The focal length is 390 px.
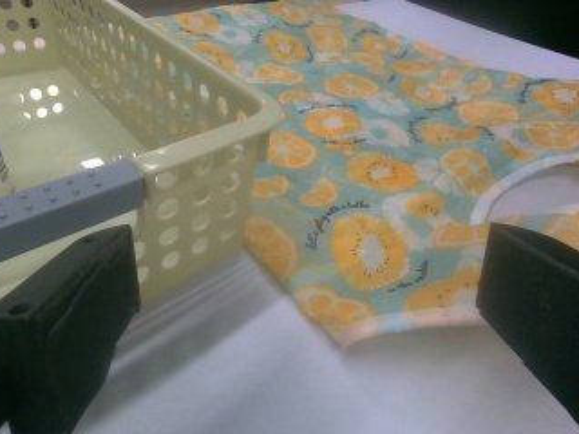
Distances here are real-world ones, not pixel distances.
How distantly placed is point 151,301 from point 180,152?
82mm

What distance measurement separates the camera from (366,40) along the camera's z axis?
466 millimetres

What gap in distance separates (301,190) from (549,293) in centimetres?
16.6

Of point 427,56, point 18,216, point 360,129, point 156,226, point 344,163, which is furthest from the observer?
point 427,56

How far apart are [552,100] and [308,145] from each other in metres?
0.24

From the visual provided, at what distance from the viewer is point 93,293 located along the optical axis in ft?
0.23

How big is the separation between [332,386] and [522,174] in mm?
223

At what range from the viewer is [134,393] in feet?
0.49

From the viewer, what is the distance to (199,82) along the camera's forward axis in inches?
7.36

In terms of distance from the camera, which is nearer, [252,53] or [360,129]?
[360,129]

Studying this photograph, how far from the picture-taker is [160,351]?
0.534 ft

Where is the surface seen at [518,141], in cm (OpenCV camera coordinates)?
(18.0, -5.9, 31.8)

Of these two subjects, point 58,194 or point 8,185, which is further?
point 8,185

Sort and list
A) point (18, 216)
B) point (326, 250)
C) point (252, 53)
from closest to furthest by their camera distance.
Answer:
point (18, 216) < point (326, 250) < point (252, 53)

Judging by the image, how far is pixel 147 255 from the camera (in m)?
0.15

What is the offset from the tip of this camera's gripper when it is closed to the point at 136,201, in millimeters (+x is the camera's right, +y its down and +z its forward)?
(-51, -12, 4)

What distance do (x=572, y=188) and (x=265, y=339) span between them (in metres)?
0.26

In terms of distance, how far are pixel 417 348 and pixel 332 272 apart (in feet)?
0.17

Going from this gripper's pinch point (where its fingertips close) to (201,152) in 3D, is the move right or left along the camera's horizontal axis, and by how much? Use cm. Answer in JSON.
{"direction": "left", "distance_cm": 3.3}

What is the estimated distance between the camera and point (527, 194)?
281 millimetres

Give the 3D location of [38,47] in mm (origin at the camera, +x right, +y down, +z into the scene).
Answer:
(-208, -141, 313)

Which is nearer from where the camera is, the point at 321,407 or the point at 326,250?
the point at 321,407

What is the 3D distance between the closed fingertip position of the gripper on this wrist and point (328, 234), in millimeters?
98

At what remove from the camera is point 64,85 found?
0.31 meters

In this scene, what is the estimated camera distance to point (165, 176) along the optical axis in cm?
12.7

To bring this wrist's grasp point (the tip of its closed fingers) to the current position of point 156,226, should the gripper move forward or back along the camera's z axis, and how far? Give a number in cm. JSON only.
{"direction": "forward", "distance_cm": 3.1}

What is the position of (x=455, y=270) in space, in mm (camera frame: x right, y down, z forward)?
(86, 28, 209)
